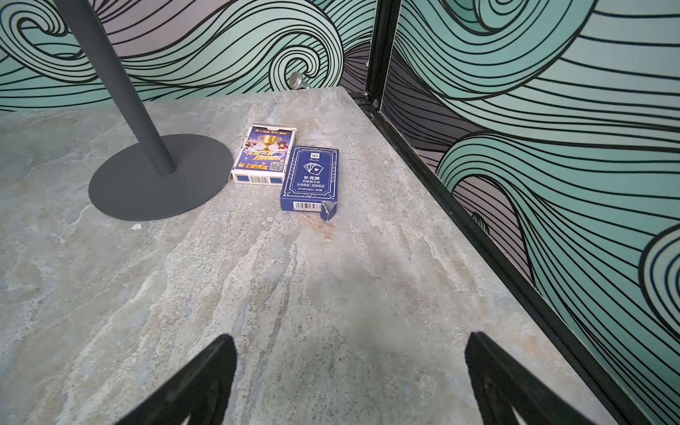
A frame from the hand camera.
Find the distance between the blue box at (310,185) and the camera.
approximately 272 mm

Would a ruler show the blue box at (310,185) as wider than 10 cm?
no

